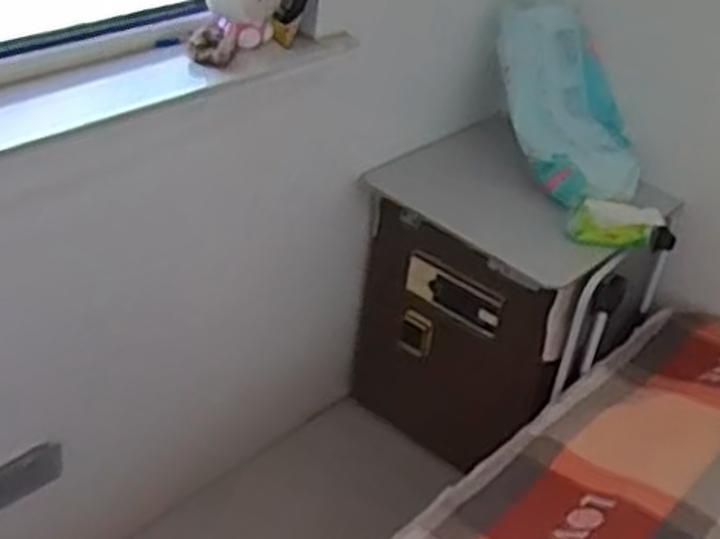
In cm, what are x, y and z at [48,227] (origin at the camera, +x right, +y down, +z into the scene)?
(-43.1, -6.0, 133.8)

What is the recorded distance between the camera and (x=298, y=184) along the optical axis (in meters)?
1.714

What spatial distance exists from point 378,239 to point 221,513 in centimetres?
59.5

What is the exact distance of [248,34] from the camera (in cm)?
146.9

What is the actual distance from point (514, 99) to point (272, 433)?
31.97 inches

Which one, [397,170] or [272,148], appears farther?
[397,170]

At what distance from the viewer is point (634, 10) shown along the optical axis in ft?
6.006

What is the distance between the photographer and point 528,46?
1.862 metres

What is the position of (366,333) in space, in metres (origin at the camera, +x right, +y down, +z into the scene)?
(0.013, 0.131, 2.024)

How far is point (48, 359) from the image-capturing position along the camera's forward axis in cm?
145.6

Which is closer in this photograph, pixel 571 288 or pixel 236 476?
pixel 571 288

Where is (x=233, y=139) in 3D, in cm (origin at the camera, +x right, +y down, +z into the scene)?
(-20.4, -21.1, 154.3)

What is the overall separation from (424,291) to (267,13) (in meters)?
0.681

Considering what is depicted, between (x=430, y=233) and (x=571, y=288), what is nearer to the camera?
(x=571, y=288)

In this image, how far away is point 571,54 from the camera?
186.9 centimetres

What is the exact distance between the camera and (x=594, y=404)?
68.01 inches

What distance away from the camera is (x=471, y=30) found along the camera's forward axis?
1.812 m

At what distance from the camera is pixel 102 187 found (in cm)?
137.7

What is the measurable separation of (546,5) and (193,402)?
99.6 centimetres

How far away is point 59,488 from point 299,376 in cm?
52.4

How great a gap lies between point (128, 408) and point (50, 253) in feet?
1.169
